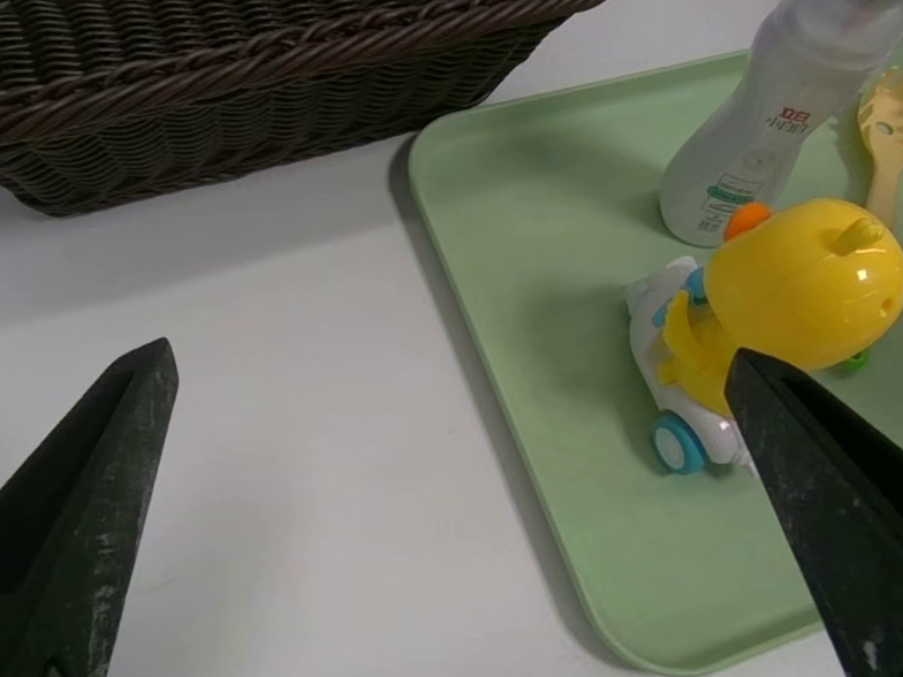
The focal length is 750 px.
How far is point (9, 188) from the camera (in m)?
0.32
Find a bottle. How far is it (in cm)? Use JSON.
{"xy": [831, 32], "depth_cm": 23.8}
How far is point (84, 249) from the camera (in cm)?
33.7
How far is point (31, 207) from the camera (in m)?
0.34
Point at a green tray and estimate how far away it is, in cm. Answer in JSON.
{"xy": [533, 170], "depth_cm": 36.3}
